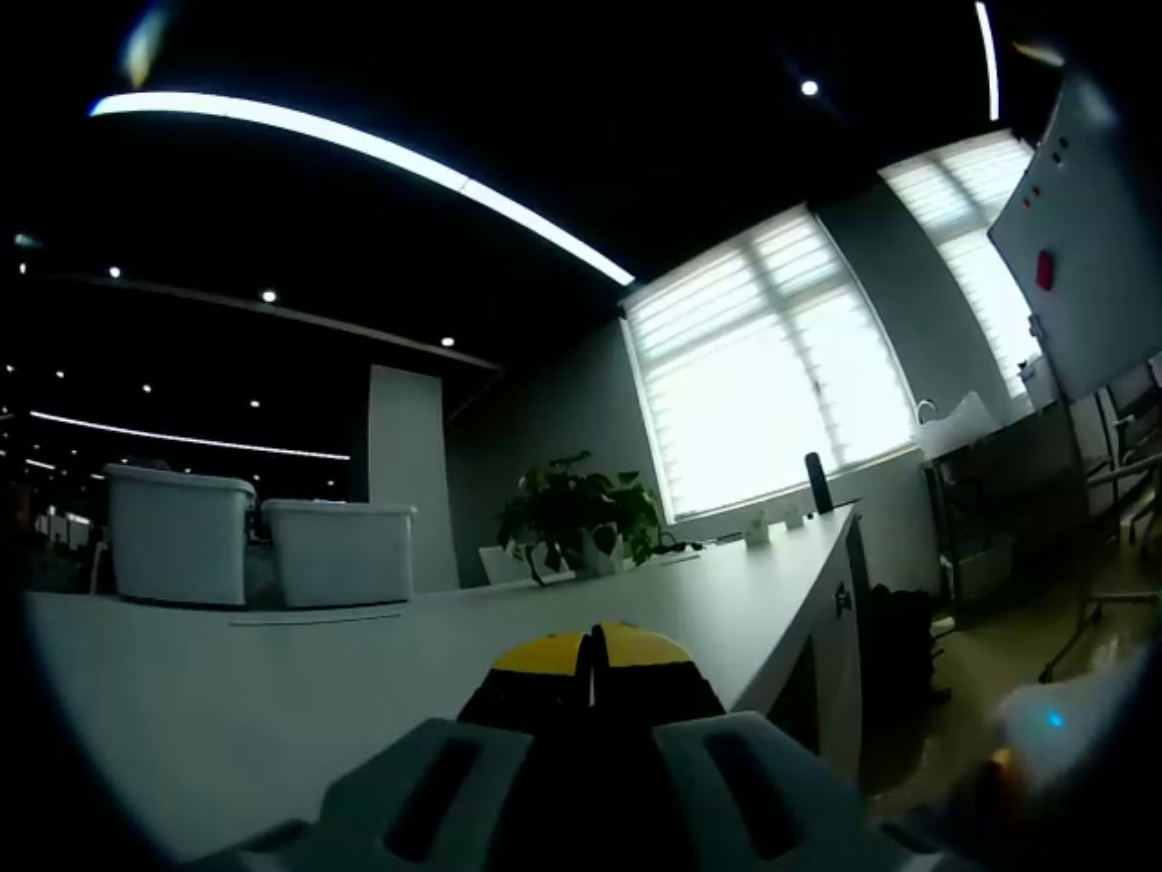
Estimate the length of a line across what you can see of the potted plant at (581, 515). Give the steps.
Real size ~ 40.7 cm
Edges: (498, 539), (652, 496)
Apparent size = sqrt((652 - 498)**2 + (539 - 496)**2) = 160 px
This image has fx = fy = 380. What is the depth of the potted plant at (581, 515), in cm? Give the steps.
Depth = focal length * real size / apparent size = 380 * 40.7 / 160 = 96.7 cm
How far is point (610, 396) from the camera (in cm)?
300.0
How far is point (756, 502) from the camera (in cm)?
214.2
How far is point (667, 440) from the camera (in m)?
2.67
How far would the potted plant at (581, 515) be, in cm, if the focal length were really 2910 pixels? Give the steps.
Depth = focal length * real size / apparent size = 2910 * 40.7 / 160 = 740.2 cm
